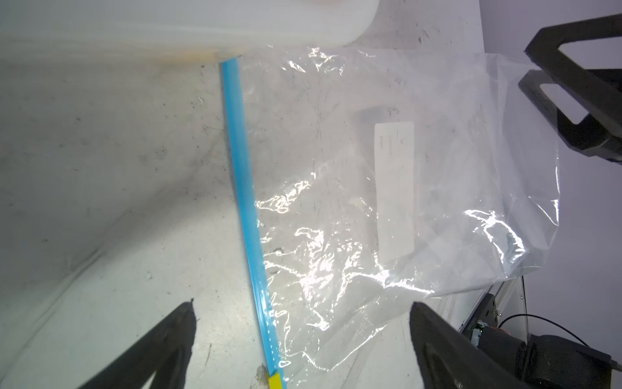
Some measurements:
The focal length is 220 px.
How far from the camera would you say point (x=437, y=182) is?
33.5 centimetres
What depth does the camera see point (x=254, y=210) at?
17.3 centimetres
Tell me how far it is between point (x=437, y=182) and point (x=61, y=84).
40.0 centimetres
